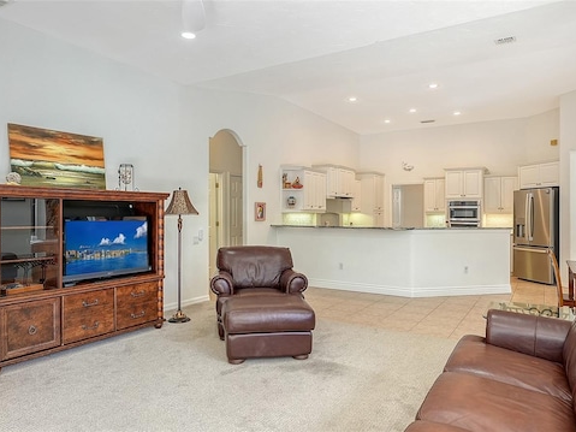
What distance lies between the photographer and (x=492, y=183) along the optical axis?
8781mm

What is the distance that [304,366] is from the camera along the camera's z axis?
11.2 feet

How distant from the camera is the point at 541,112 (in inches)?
321

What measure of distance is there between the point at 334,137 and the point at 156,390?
7217 mm

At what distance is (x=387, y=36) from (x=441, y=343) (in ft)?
10.1

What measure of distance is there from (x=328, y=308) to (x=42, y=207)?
3.49 m

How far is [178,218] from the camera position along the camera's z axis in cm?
540

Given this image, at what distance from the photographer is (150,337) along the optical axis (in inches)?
170

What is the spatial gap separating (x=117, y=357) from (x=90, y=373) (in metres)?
0.37

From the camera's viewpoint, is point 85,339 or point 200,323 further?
point 200,323

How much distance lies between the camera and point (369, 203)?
991 cm

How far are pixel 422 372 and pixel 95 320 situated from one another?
2992mm

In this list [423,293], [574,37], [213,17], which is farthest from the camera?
[423,293]

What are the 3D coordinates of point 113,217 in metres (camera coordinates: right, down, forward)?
(-1.87, 0.01, 4.53)

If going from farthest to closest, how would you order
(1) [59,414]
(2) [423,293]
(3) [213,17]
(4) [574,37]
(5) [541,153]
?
(5) [541,153] → (2) [423,293] → (4) [574,37] → (3) [213,17] → (1) [59,414]

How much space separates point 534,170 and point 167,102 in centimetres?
665

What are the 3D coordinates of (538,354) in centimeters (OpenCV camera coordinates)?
(146, 81, 243)

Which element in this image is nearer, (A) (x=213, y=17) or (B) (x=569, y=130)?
(A) (x=213, y=17)

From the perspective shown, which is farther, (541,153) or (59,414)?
(541,153)

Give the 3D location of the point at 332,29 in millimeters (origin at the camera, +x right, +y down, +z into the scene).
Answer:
(434, -1814, 4088)

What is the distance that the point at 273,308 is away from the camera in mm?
3525

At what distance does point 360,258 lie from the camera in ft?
22.2

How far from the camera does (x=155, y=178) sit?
17.7ft
